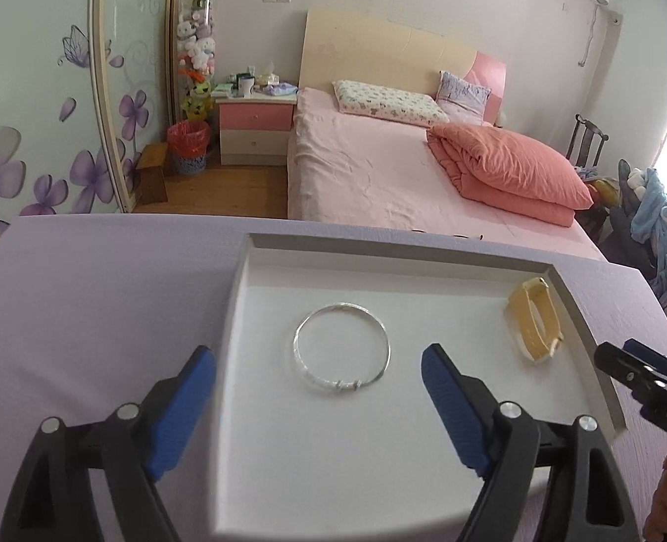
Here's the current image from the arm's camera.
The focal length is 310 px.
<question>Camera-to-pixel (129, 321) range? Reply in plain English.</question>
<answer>Looking through the camera, pixel (129, 321) is about 19.2 cm away.</answer>
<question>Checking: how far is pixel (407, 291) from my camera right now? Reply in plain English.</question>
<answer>The depth of pixel (407, 291) is 25.9 cm.</answer>
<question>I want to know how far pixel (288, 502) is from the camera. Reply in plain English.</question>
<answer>From the viewpoint of this photo, pixel (288, 502) is 13.3 cm away.</answer>
